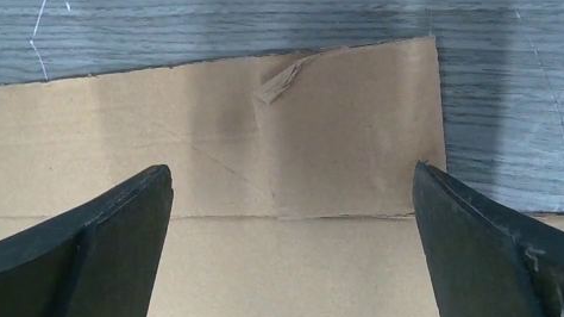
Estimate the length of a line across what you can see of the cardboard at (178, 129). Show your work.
Real size ≈ 5.8 cm
Opposite edges: (172, 69), (187, 216)
Size in the image = sqrt((187 - 172)^2 + (216 - 69)^2) = 148 px
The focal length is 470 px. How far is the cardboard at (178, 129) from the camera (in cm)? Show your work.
Depth = focal length * real size / size in the image = 470 * 5.8 / 148 = 18.4 cm
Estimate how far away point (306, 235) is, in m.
0.171
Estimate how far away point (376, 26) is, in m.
0.144
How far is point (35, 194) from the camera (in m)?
0.202
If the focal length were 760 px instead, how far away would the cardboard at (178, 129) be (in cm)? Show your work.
Depth = focal length * real size / size in the image = 760 * 5.8 / 148 = 29.8 cm
